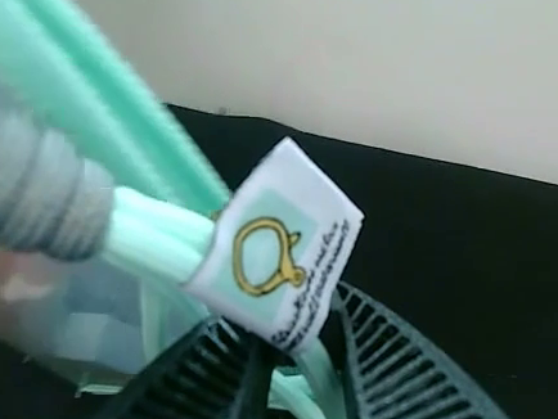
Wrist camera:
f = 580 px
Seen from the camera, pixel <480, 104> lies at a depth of 34.8cm.
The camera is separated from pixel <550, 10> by 30.4cm.
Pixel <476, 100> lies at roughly 34.8cm from the camera.
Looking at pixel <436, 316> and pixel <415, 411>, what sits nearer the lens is pixel <415, 411>.
